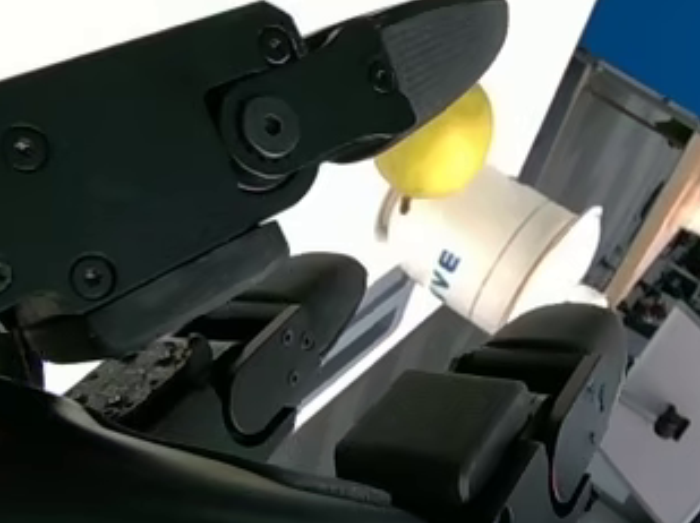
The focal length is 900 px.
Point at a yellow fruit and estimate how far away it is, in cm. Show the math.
Pixel: (433, 164)
Edge pixels: (398, 189), (493, 119)
Apparent size = √((493 - 398)² + (189 - 119)²) = 118 px
Physical size ≈ 5.6 cm
Distance from the camera = focal length · physical size / apparent size = 900 · 5.6 / 118 = 42.7 cm
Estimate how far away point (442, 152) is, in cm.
41.8
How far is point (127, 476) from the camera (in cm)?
6.1
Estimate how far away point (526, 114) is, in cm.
68.2
